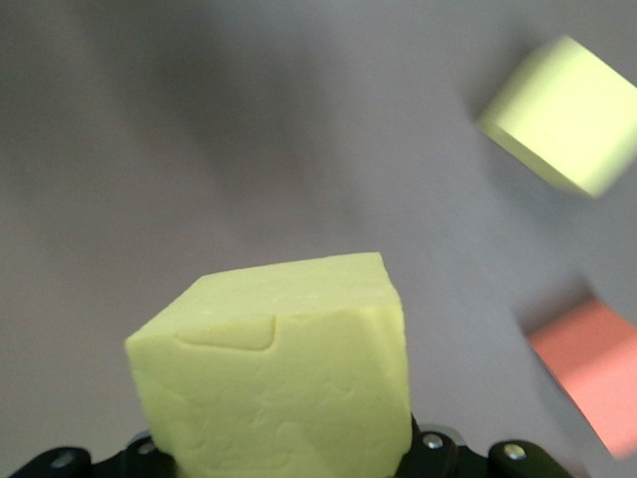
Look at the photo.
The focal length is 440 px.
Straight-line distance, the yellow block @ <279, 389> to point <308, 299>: 2.2 cm.
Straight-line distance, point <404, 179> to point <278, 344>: 23.8 cm.
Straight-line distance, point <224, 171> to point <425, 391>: 23.6 cm.
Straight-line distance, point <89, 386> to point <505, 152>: 39.6 cm.
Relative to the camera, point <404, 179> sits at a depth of 31.5 cm.
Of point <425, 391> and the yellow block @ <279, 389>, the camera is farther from point <425, 391>.
